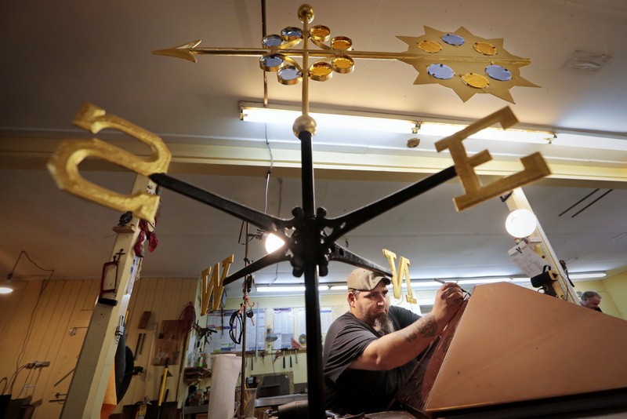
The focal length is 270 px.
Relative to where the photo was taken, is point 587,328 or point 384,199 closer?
point 384,199

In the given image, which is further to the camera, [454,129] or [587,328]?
[454,129]

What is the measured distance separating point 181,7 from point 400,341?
2.25m

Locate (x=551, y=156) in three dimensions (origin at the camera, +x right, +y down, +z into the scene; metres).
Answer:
(2.90, -0.65, 3.32)

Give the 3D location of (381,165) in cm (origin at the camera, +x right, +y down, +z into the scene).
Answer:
(74, -48, 299)

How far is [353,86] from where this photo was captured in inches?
90.4

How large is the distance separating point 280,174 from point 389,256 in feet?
5.97

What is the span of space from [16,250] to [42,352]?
240 cm

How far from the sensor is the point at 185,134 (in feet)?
8.79

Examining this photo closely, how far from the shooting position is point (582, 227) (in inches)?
202

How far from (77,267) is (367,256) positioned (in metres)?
6.22

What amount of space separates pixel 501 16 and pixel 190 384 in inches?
310

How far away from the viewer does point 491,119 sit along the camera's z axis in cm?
51

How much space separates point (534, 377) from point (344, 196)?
10.6 feet

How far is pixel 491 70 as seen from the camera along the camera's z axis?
93cm

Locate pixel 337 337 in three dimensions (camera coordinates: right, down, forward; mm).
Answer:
(122, 651, 1392)

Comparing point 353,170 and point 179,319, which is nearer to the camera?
point 353,170

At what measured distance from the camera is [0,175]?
3004mm

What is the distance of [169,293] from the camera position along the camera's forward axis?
6.43 m

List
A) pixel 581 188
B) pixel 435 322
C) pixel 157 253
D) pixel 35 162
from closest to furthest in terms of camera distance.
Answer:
pixel 435 322
pixel 35 162
pixel 581 188
pixel 157 253

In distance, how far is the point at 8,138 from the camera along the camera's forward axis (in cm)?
251

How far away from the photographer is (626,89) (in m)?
2.45

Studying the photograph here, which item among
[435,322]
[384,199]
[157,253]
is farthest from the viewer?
[157,253]
